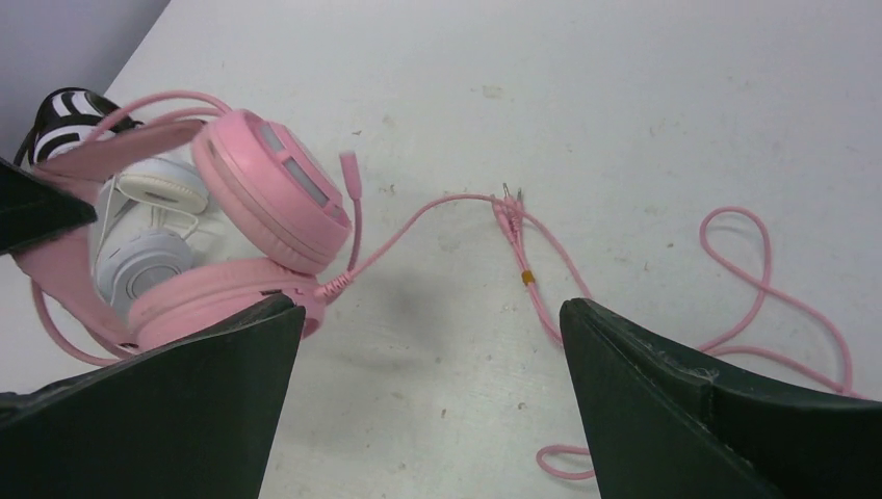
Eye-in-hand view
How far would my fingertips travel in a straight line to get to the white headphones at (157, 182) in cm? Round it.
43 centimeters

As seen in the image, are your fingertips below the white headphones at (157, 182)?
yes

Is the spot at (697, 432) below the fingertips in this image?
yes

